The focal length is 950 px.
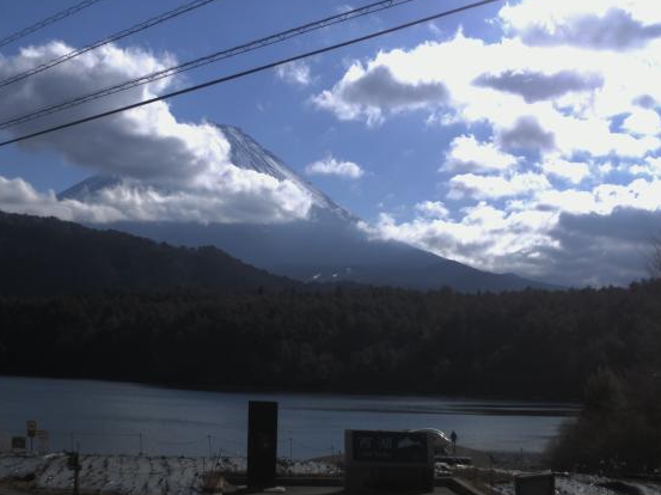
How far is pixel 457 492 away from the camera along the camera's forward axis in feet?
73.4

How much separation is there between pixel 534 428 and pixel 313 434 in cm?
2123

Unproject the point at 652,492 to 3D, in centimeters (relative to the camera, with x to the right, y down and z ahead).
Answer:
(720, 547, 2130)

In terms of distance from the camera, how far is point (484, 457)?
4738 cm

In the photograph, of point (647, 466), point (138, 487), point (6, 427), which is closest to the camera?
point (138, 487)

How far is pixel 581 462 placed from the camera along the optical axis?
4438cm

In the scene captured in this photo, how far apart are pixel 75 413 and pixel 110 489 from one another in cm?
5427

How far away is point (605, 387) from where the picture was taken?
48.3 m

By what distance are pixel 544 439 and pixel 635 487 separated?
145 feet

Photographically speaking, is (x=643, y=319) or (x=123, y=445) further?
(x=643, y=319)

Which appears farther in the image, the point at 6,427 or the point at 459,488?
the point at 6,427

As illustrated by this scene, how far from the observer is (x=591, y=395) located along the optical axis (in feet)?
159

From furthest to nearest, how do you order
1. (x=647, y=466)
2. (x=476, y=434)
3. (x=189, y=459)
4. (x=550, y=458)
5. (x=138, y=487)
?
(x=476, y=434), (x=550, y=458), (x=647, y=466), (x=189, y=459), (x=138, y=487)

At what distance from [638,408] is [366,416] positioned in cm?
3649

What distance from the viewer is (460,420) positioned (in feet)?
260

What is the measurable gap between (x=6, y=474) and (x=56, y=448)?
2549 centimetres

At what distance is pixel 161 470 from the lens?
77.7ft

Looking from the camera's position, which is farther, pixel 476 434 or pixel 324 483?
pixel 476 434

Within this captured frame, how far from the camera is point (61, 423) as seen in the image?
63.8m

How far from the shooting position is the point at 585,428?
153 ft

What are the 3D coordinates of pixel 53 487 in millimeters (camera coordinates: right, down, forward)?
(-5904, 5100, 20260)

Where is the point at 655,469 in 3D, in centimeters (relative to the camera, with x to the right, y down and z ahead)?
(1254, 855, 3667)

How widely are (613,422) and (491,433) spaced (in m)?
24.9
